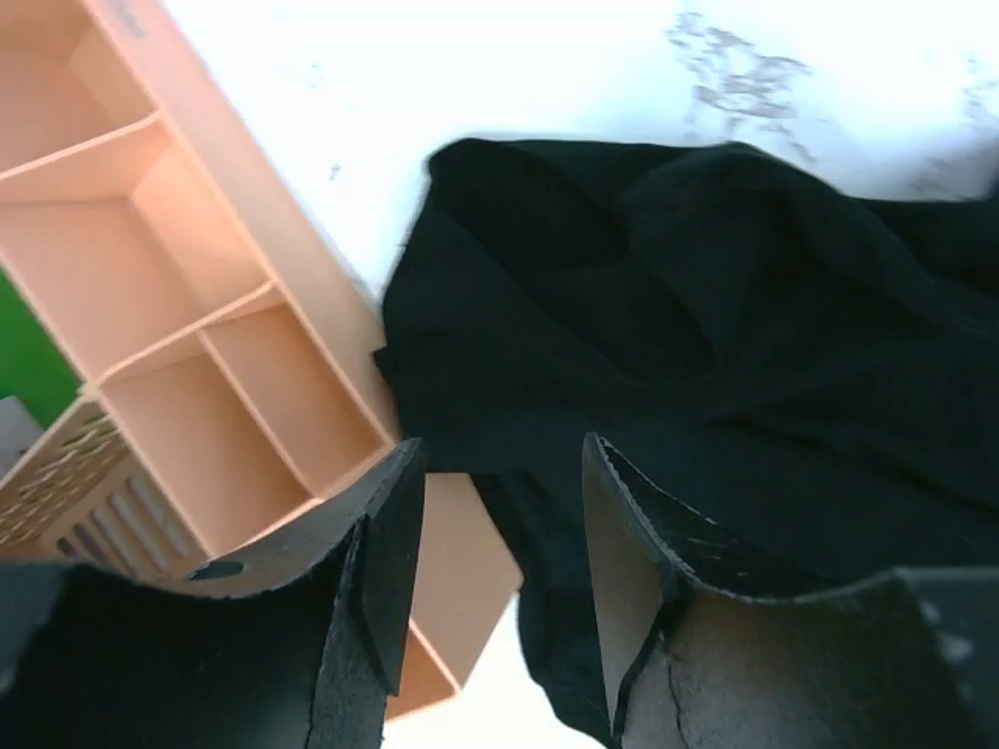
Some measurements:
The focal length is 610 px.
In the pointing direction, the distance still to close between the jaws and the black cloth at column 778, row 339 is 6.0 cm.
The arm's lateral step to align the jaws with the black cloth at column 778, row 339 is 9.3 cm right.
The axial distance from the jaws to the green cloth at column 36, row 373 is 9.3 cm.
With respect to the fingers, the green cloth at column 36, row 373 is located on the left.
